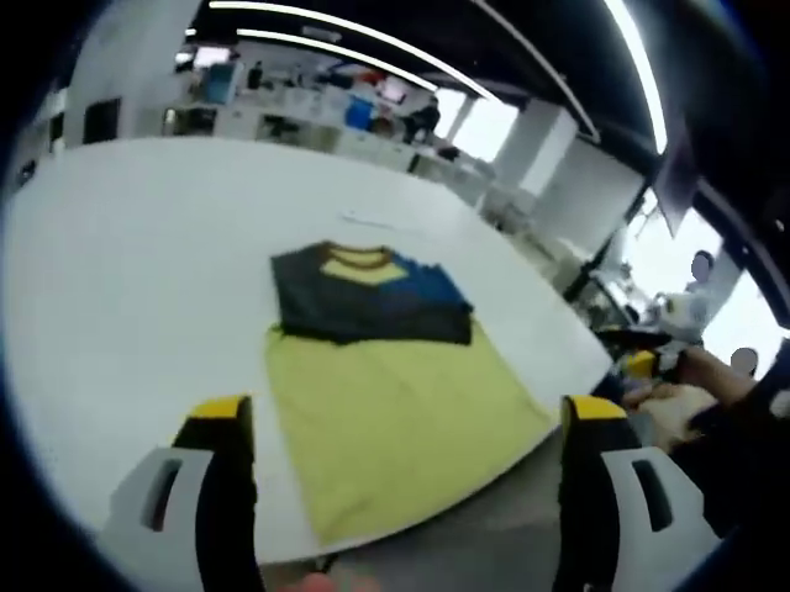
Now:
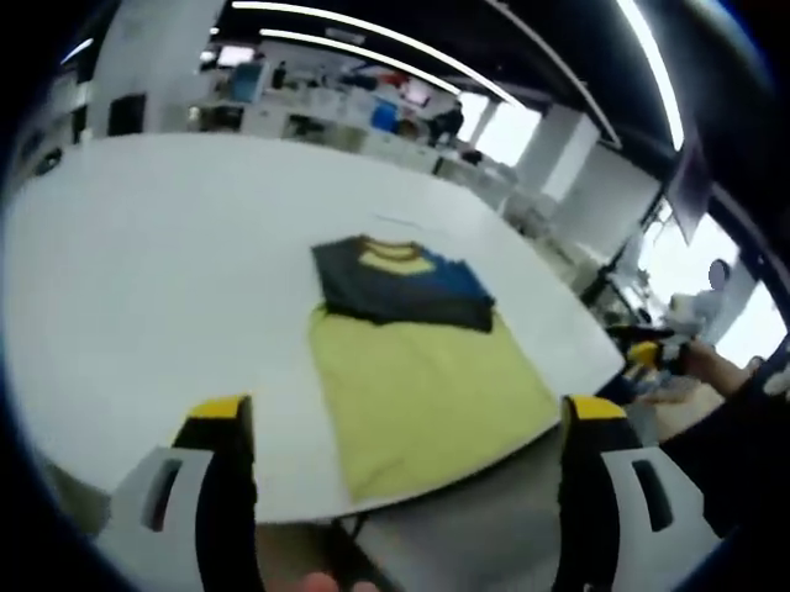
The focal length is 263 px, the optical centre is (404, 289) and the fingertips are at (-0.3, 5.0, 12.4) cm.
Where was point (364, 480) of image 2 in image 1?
[332, 520]
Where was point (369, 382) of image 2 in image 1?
[332, 412]
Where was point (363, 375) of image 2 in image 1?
[325, 404]
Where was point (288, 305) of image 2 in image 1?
[242, 324]
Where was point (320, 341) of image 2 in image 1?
[276, 365]
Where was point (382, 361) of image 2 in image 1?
[346, 387]
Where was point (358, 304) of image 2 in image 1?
[319, 322]
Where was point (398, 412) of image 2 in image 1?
[365, 444]
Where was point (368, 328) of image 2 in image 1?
[330, 349]
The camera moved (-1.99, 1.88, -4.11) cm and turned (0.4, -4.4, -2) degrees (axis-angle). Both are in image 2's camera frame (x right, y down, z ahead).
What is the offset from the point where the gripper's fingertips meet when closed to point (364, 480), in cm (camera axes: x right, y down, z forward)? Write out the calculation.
Match in image 1: (332, 520)
Lens distortion: too large to triangulate
Depth ≈ 20.0 cm
Right of the camera ≈ -3.8 cm
Down from the camera ≈ 18.3 cm
From the fingertips = (right, down, depth) - fingertips = (-3.8, 18.3, 20.0) - (-0.3, 5.0, 12.4) = (-3.5, 13.3, 7.6) cm
Between the fingers? no
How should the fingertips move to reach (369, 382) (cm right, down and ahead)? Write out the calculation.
Match in image 1: (332, 412)
Lens distortion: too large to triangulate
Depth ≈ 29.2 cm
Right of the camera ≈ -4.1 cm
Down from the camera ≈ 11.0 cm
From the fingertips = (right, down, depth) - fingertips = (-4.1, 11.0, 29.2) - (-0.3, 5.0, 12.4) = (-3.8, 6.0, 16.8) cm
Between the fingers? no
